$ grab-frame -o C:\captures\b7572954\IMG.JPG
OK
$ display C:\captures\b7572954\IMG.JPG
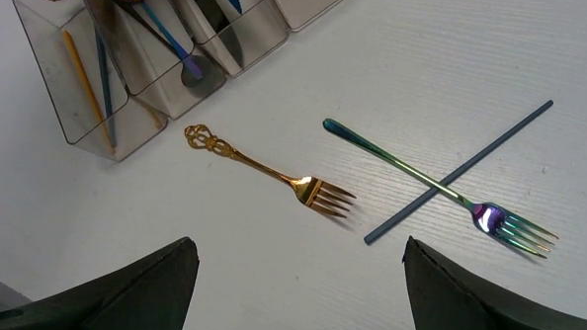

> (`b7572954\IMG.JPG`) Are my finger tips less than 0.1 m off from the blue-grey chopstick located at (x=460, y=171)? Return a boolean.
False
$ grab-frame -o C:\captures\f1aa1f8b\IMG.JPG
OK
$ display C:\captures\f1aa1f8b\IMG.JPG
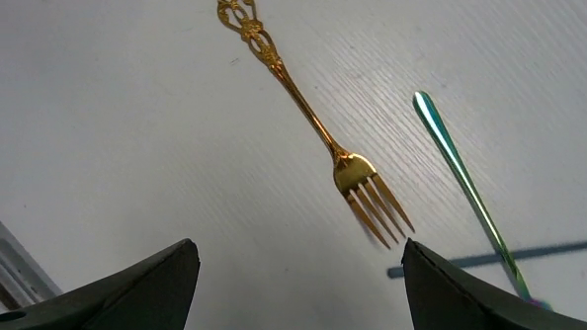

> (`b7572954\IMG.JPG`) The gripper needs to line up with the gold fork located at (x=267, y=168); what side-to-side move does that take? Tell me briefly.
That's 0.041 m left.
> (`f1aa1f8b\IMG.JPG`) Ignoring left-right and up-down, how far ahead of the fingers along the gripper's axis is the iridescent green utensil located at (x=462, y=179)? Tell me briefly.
Approximately 0.089 m.
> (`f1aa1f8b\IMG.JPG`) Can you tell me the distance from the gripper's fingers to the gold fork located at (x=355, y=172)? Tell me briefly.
0.116 m, roughly.
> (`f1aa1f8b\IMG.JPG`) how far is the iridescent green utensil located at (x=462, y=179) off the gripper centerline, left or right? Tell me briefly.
Something like 0.100 m right.
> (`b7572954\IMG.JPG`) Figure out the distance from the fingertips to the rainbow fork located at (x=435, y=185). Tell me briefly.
0.201 m, roughly.
